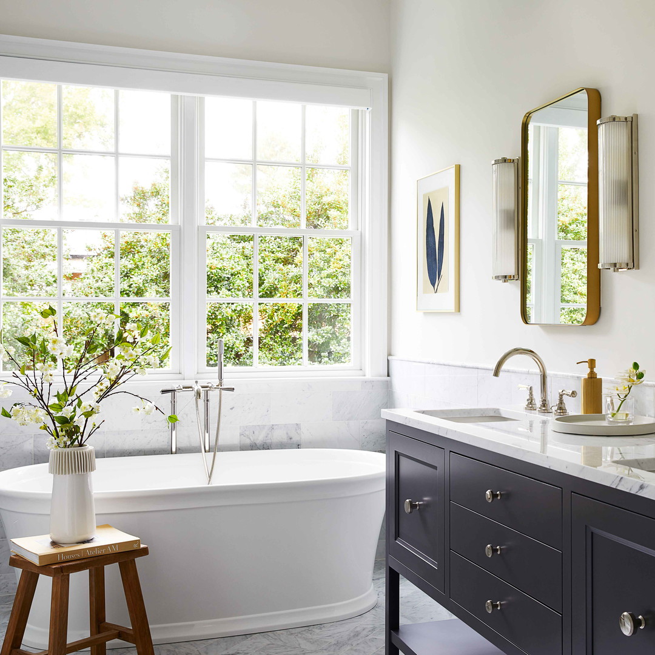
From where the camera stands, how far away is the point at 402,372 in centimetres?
377

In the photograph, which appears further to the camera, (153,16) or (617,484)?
(153,16)

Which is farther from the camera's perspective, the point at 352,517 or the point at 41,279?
the point at 41,279

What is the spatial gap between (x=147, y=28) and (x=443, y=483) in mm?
2941

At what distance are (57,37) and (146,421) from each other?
2.08 metres

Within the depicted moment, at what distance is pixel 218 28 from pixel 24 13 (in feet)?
3.26

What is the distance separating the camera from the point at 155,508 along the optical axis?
9.00 feet

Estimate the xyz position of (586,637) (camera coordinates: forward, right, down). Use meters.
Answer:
(1.39, 0.54, 0.65)

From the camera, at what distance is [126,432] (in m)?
3.55

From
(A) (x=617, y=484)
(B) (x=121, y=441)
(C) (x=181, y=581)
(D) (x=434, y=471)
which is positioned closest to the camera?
(A) (x=617, y=484)

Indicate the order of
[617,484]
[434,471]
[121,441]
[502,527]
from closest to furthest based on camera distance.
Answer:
[617,484] → [502,527] → [434,471] → [121,441]

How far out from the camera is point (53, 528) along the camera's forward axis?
2436 millimetres

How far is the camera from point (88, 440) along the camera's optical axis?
3529mm

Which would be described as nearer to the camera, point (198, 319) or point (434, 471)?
point (434, 471)

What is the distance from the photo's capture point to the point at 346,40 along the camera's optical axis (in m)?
3.91

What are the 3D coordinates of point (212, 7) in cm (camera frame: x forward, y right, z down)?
(369, -64, -178)

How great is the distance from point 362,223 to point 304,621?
2.26 metres

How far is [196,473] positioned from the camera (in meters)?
3.51

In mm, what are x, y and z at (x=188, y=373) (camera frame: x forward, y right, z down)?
(3725, -778, 260)

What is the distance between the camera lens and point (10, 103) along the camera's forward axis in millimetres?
3527

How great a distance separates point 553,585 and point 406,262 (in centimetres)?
247

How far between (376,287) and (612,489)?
107 inches

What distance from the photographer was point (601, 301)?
7.23 feet
